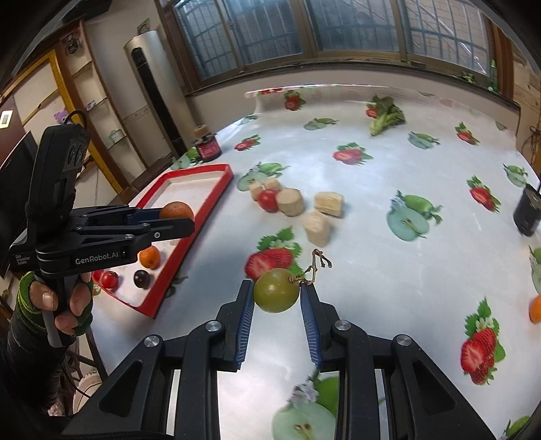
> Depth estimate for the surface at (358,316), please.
approximately 7.0 inches
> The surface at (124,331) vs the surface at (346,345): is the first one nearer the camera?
no
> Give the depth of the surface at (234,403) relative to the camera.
approximately 5.7 inches
